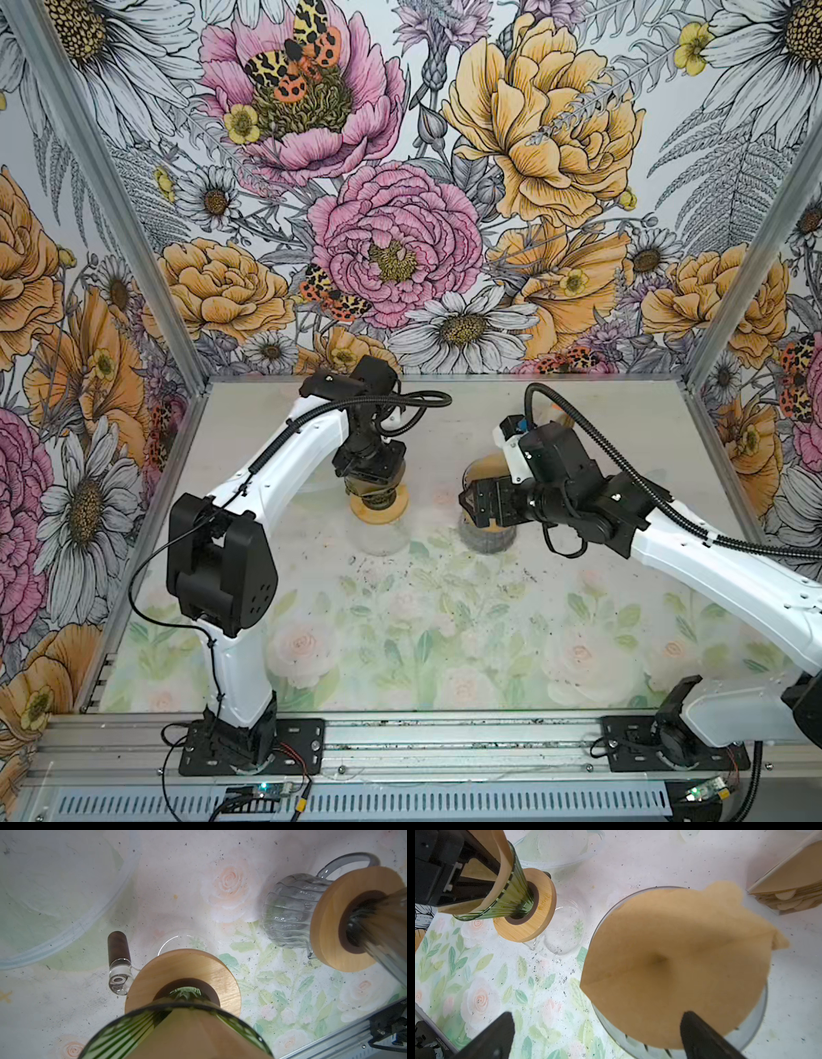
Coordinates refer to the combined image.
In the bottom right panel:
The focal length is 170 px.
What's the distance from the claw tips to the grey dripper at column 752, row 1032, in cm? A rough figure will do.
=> ~9 cm
